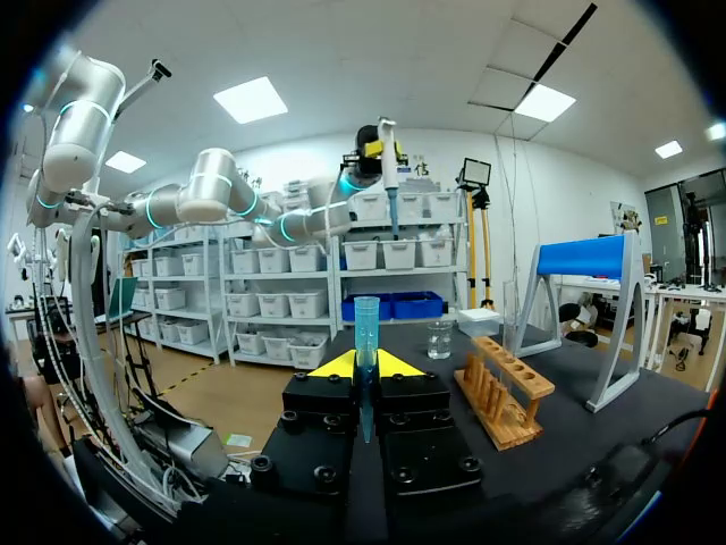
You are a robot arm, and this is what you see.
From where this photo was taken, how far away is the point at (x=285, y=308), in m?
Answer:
About 2.116 m.
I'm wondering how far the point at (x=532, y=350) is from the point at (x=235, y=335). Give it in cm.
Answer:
Straight line: 265.1 cm.
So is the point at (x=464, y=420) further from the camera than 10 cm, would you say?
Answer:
Yes.
